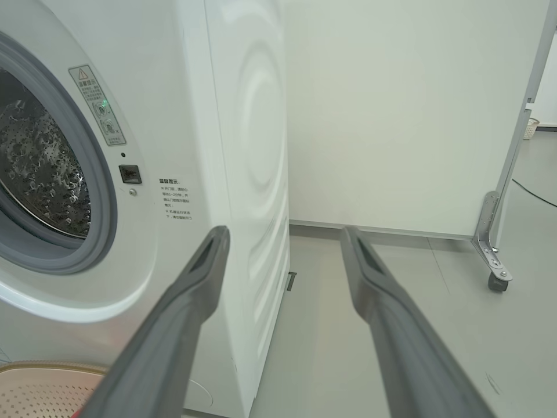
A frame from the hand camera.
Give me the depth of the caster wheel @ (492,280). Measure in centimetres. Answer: Estimated at 76.7 centimetres.
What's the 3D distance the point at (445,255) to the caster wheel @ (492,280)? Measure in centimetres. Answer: Somewhere around 18.3 centimetres.
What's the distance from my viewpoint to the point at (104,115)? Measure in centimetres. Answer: 29.1 centimetres, roughly.
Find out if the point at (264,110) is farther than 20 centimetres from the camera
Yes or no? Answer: yes
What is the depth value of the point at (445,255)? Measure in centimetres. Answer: The camera is 94.2 centimetres from the point at (445,255).
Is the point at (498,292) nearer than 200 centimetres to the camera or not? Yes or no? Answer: yes
